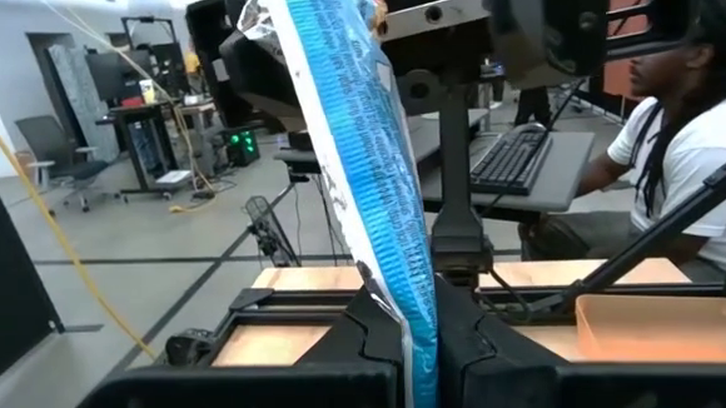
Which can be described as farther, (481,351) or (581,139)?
(581,139)

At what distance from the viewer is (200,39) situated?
0.179 meters

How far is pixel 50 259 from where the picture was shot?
10.113 feet

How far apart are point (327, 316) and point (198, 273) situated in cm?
227.3

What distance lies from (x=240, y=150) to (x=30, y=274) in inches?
124.43

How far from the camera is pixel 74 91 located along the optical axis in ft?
14.933

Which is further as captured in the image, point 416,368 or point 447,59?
point 447,59

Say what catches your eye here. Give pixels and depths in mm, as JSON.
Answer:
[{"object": "person", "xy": [687, 138], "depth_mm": 972}, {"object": "bar", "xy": [416, 311], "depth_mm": 75}]

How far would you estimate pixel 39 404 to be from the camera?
5.634ft

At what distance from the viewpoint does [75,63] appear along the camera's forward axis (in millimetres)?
4516

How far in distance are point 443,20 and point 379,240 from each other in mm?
106

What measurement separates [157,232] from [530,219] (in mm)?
3283

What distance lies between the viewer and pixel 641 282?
0.643m

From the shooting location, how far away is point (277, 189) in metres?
4.110

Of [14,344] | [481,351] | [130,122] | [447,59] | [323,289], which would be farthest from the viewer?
[130,122]

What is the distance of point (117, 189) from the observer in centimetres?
442.4

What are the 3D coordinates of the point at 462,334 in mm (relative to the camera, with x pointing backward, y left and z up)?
(-67, -16, -22)

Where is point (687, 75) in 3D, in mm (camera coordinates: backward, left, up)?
(-993, -798, 315)
